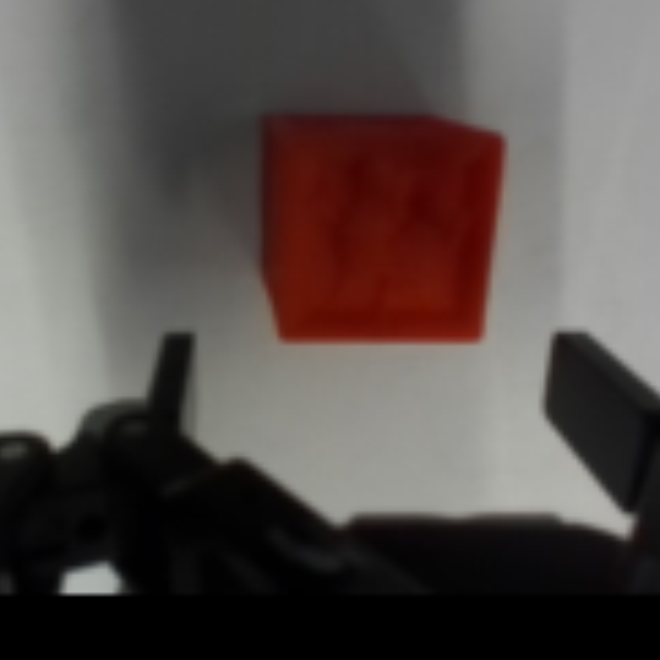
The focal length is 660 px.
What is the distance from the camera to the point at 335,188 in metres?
0.164

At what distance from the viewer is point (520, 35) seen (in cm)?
20.6

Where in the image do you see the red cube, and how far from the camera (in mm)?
(379, 226), 169 mm

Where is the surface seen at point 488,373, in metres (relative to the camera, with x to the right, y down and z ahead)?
(0.055, 0.015, 0.246)

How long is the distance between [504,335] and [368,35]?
0.113 meters

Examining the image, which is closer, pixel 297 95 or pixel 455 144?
pixel 455 144

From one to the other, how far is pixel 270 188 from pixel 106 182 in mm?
56

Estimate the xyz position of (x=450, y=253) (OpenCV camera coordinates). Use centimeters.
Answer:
(3.1, -2.0, 17.4)

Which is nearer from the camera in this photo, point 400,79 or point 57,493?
point 57,493

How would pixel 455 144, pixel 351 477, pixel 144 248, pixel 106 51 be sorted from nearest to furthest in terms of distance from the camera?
pixel 455 144
pixel 106 51
pixel 144 248
pixel 351 477

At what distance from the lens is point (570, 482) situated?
10.49 inches

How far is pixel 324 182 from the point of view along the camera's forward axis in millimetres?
162

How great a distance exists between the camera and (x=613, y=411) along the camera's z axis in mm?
134

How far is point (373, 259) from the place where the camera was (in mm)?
172

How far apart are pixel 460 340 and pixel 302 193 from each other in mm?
59

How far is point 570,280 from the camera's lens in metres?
0.238

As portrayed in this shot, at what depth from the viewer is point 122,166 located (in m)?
0.201

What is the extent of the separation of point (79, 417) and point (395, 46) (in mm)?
164
